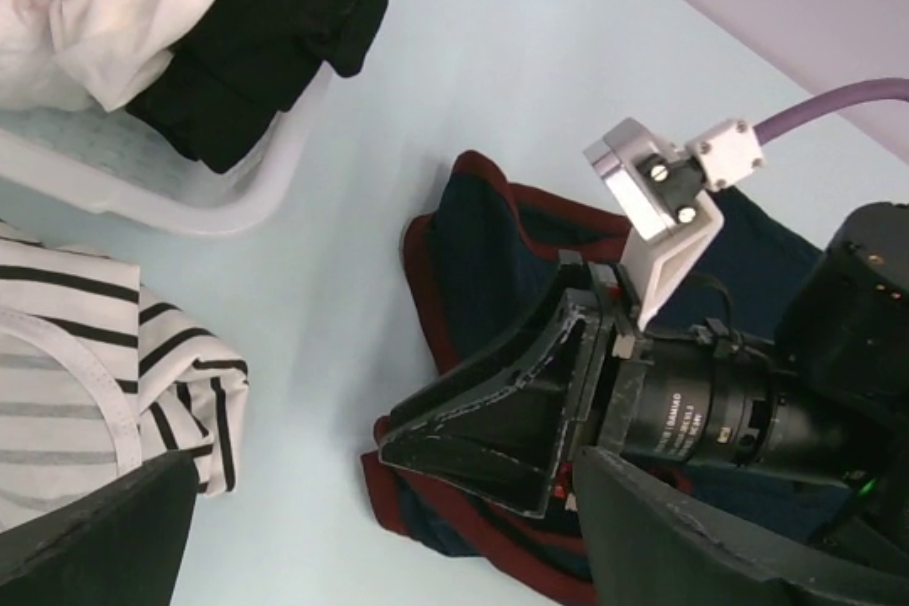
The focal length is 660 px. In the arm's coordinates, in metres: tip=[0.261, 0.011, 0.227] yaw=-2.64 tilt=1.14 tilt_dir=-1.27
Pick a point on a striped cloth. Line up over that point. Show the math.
Striped cloth: at (19, 372)
Going straight down, the gripper lands at: (226, 504)
Error right in the image ≈ -0.093 m
Error up in the image ≈ 0.045 m
Image right, in the arm's axes = (cos(yaw), sin(yaw)) = (cos(-2.64), sin(-2.64)) = (-0.877, -0.481)
Image up, in the arm's axes = (-sin(yaw), cos(yaw)) = (0.481, -0.877)
Move = error right * image right + error up * image up = -0.093 * (-0.877, -0.481) + 0.045 * (0.481, -0.877) = (0.103, 0.005) m
New position = tip + move = (0.261, 0.011) + (0.103, 0.005) = (0.364, 0.016) m
Distance to move = sqrt(0.103^2 + 0.005^2) = 0.103 m
Lined up before moving (within 0.02 m)? 0.103 >= 0.02, so no
